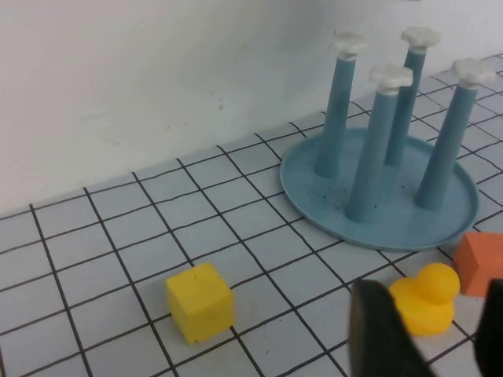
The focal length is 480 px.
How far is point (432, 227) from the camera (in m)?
0.437
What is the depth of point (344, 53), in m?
0.408
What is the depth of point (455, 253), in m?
0.412
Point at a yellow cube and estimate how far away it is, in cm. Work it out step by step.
Location: (200, 296)
Edge pixels: (186, 270), (215, 334)
Span in pixels = √((215 − 186)² + (334 − 270)²) = 70 px
Real span ≈ 5.0 cm
Depth = focal length × real span ÷ span in pixels = 480 × 5.0 ÷ 70 = 34.3 cm
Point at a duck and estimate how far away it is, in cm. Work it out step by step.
Location: (425, 296)
Edge pixels: (418, 273), (445, 330)
Span in pixels = √((445 − 418)² + (330 − 273)²) = 63 px
Real span ≈ 4.3 cm
Depth = focal length × real span ÷ span in pixels = 480 × 4.3 ÷ 63 = 32.8 cm
